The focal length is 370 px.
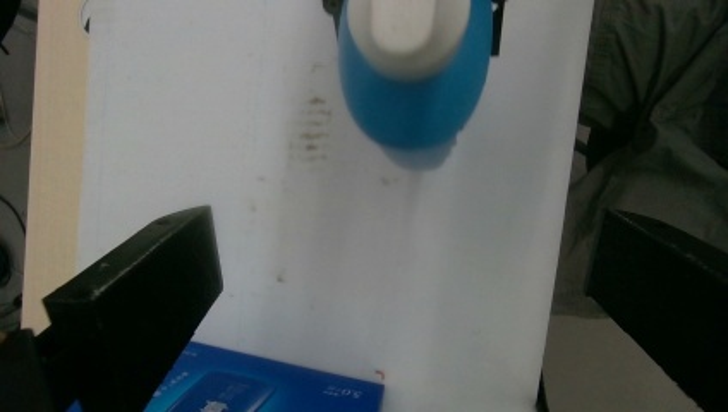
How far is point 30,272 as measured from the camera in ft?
1.425

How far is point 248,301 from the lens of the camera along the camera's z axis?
15.08 inches

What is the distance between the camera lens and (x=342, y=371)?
36.8 cm

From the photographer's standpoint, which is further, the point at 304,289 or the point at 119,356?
the point at 304,289

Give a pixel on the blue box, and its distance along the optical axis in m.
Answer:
[260, 388], 0.330 m

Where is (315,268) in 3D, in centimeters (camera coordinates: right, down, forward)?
(-4.9, 6.2, 36.9)

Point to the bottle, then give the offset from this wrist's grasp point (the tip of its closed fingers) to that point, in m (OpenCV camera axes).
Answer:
(412, 78), offset (0.004, -0.043, -0.010)

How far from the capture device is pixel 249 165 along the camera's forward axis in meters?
0.377

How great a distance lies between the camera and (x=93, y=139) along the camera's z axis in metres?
0.408

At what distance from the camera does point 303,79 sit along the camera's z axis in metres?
0.365

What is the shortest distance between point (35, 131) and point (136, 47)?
17.3 centimetres

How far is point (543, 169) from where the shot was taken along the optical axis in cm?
33.0

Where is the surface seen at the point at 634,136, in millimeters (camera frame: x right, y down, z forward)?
(326, -84, 446)

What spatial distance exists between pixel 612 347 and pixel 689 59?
773mm

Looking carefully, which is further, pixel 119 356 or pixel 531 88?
pixel 531 88

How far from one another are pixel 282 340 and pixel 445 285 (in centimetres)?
17.3

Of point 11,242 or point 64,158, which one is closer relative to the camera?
point 64,158

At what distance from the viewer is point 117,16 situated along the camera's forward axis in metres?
0.397

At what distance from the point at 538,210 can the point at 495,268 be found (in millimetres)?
65
